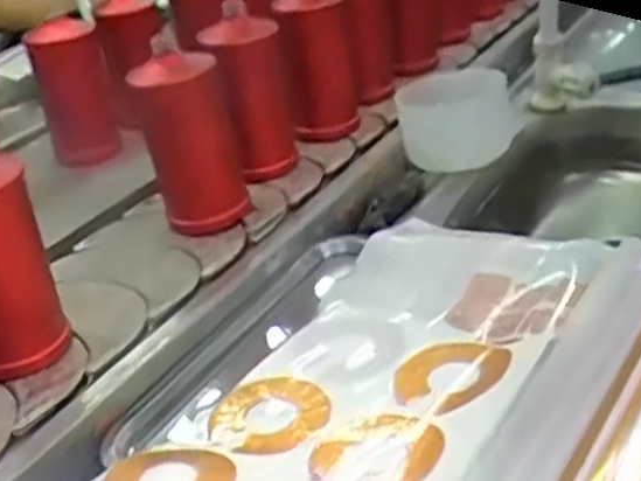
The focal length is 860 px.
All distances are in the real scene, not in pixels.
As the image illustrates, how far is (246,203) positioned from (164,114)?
0.128 metres

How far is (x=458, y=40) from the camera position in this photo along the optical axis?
1.193 m

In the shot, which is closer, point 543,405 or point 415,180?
point 543,405

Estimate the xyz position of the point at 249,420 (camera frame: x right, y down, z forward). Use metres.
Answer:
(-0.053, 0.133, 0.636)

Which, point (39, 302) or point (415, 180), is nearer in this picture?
point (39, 302)

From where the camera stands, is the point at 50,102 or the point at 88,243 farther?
the point at 50,102

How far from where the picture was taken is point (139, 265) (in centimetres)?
83.8

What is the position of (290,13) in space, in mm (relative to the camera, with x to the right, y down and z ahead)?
(-36, -266, 1012)

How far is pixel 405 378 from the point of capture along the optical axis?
25.57 inches

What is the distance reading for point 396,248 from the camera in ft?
2.748

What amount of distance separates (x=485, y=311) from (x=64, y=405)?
0.344 meters

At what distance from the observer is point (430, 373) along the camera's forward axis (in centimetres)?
66.9

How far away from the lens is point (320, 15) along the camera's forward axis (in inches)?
39.00

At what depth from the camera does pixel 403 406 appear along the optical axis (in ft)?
2.029

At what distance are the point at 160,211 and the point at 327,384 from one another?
12.87 inches

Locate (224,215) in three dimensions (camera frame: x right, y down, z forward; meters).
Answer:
(-0.098, -0.026, 0.883)

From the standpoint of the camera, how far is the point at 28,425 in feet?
2.070

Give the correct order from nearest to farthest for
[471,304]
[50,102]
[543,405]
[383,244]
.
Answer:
[543,405] < [471,304] < [383,244] < [50,102]

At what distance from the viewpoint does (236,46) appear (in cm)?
88.6

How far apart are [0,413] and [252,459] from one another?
206 mm

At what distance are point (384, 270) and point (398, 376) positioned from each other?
20.2 cm

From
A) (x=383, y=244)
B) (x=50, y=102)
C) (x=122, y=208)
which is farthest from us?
(x=50, y=102)

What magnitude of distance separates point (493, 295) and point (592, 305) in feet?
0.275
